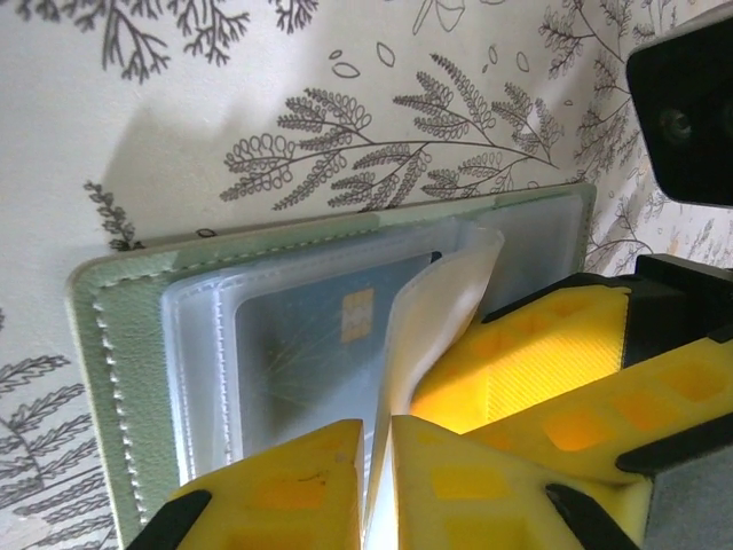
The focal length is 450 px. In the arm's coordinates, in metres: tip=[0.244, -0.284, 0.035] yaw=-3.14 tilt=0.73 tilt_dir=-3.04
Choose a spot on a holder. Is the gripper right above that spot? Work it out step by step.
Holder: at (120, 332)
Spot straight below the gripper: (328, 400)
Offset right in the picture ≈ -0.038 m
Offset up in the picture ≈ 0.032 m
Picture right, in the arm's axes = (cos(yaw), sin(yaw)) = (cos(-3.14), sin(-3.14)) = (-1.000, -0.002)
Picture up, in the arm's axes = (-sin(yaw), cos(yaw)) = (0.002, -1.000)
Move = offset right × picture right + offset up × picture up = -0.038 × (-1.000, -0.002) + 0.032 × (0.002, -1.000) = (0.038, -0.032) m
New position = tip + move = (0.244, -0.284) + (0.038, -0.032) = (0.282, -0.316) m
Distance to move = √(0.038² + (-0.032)²) = 0.050 m
Lined up (within 0.02 m)? 0.050 ≥ 0.02, so no
